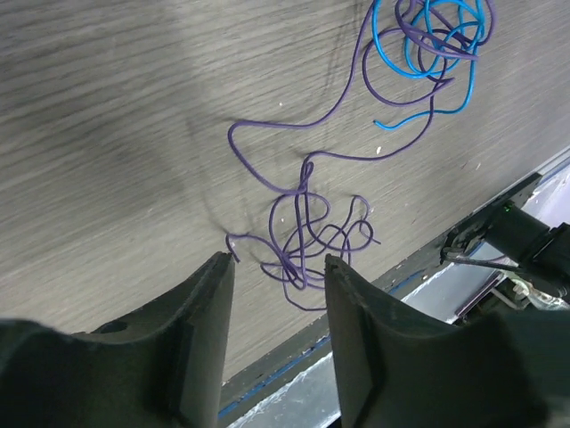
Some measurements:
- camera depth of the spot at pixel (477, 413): 3.8 cm
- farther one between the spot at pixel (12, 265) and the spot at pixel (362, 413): The spot at pixel (12, 265)
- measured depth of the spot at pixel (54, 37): 10.0 cm
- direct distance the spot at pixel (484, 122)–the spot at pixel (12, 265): 34.0 cm
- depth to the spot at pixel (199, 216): 17.6 cm
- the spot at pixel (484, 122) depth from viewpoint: 30.2 cm
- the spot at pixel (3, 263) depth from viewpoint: 13.2 cm
